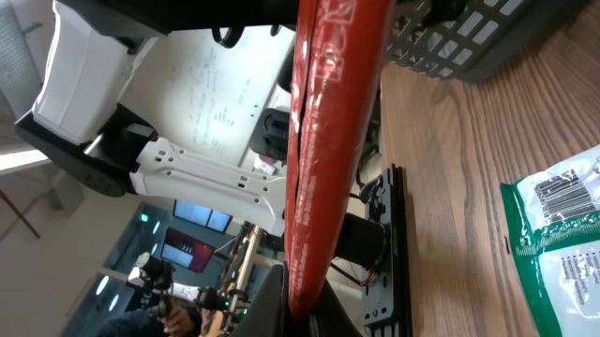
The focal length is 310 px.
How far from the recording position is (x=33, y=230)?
349.0 centimetres

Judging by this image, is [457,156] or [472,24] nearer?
[472,24]

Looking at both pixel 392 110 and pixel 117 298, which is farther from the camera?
pixel 117 298

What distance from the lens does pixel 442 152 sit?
0.420 metres

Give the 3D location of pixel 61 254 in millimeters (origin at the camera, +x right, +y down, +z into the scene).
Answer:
(-2764, 1013, 3529)

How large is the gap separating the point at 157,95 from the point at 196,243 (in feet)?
5.580

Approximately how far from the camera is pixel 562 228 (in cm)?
22.1

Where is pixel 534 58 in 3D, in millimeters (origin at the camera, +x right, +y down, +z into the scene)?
(259, -119, 327)

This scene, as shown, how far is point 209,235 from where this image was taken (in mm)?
2225

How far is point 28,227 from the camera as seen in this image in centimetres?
347.1

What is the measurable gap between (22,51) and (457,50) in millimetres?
3187

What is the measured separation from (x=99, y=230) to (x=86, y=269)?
467mm

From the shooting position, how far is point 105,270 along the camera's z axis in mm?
3658

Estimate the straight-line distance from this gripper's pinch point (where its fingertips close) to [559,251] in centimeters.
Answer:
22.7

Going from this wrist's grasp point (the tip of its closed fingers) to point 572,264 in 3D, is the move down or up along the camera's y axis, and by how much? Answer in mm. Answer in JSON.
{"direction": "down", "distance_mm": 31}

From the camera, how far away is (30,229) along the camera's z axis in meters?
3.481

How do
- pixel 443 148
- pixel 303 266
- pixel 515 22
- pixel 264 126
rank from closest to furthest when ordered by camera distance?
pixel 303 266
pixel 515 22
pixel 443 148
pixel 264 126

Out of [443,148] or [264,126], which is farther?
[264,126]

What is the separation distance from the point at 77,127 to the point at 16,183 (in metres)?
3.873

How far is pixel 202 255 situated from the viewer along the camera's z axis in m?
2.275

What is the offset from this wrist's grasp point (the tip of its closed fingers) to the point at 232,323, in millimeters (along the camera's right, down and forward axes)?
(-296, 677, 1286)

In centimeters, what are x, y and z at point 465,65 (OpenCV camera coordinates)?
(21.1, -12.9, 37.7)

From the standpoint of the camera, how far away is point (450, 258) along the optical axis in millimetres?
331

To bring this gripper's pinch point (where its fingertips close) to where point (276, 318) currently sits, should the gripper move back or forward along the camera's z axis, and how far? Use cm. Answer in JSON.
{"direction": "back", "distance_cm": 3.3}

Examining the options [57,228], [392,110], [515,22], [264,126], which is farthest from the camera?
[57,228]

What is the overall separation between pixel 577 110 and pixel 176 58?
3.042 meters

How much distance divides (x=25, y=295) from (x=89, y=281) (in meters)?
0.563
